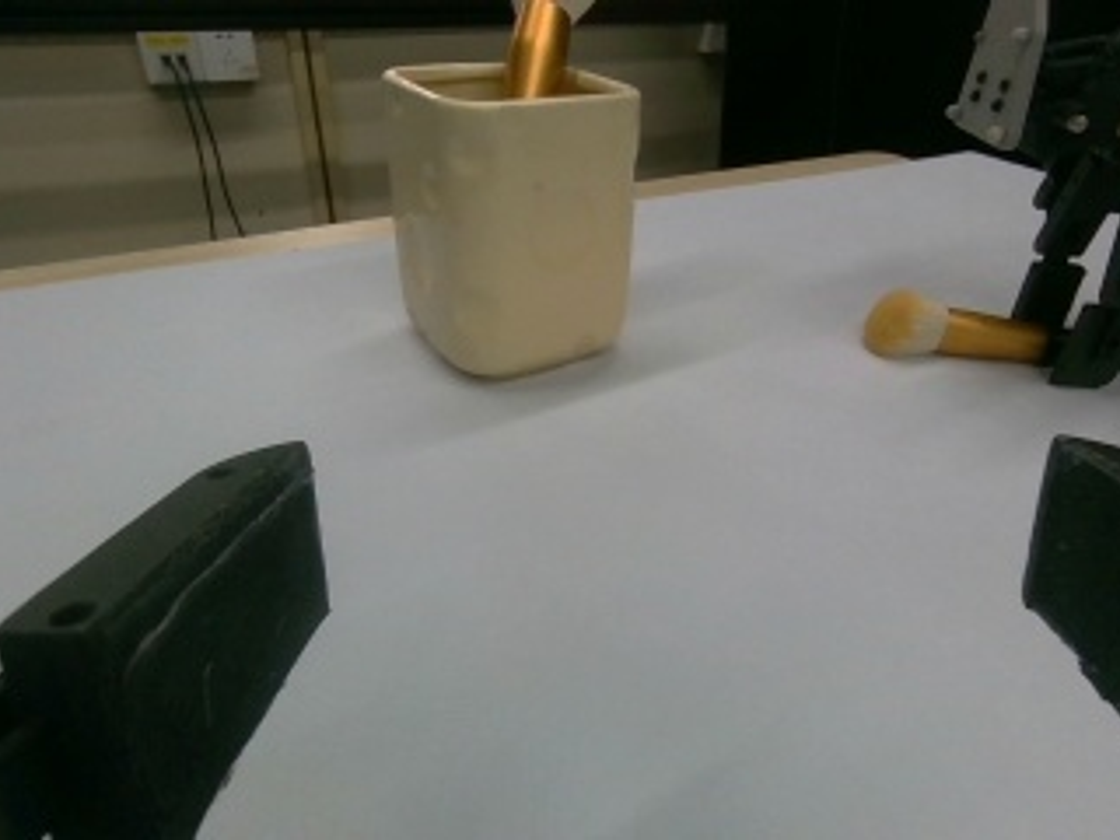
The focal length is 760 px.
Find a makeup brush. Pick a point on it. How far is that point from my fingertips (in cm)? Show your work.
Where the fingertips would meet: pixel (664, 470), depth ≈ 11.4 cm
Makeup brush: pixel (915, 327), depth ≈ 33.7 cm
Ahead = object depth - fingertip depth = 33.7 - 11.4 = 22.3 cm
Right of the fingertips ≈ 13.1 cm
Down from the fingertips ≈ -4.9 cm
Total distance = √(ahead² + right² + down²) = √(22.3² + 13.1² + (-4.9)²) = 26.3 cm
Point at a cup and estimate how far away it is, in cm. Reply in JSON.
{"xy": [509, 166], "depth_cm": 26.2}
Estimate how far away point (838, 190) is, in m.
0.57
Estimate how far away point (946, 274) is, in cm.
43.6
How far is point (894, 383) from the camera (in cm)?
32.6
